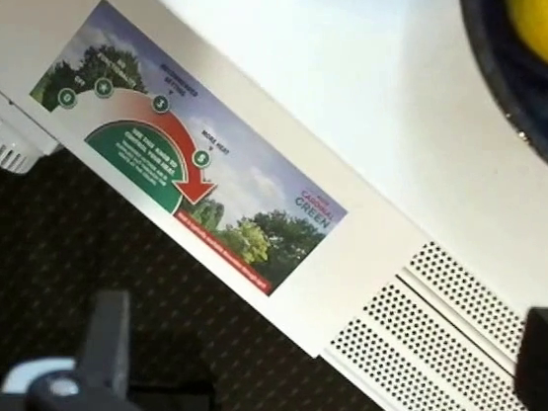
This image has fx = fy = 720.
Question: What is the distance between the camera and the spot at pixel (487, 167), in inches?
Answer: Roughly 12 in.

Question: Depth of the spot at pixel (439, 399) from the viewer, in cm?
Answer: Estimated at 50 cm.

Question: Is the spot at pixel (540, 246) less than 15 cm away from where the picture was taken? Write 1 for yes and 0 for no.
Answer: 0

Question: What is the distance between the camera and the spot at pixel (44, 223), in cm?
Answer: That's 107 cm.

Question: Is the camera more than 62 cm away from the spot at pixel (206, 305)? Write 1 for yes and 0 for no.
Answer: 1

